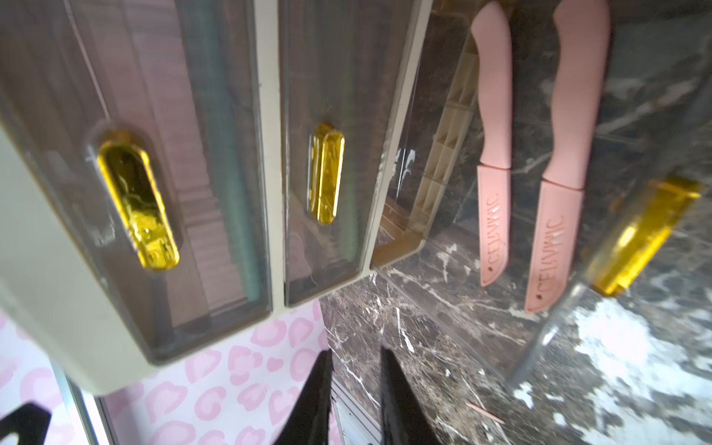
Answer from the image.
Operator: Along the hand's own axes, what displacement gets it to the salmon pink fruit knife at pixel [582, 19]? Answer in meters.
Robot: 0.110m right, then 0.117m up, then 0.088m forward
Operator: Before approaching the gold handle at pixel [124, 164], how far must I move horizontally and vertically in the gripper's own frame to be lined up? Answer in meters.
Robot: 0.073m left, then 0.068m up
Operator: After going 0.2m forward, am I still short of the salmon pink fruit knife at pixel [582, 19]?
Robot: no
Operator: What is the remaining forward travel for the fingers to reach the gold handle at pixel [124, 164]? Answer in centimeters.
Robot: 1.5cm
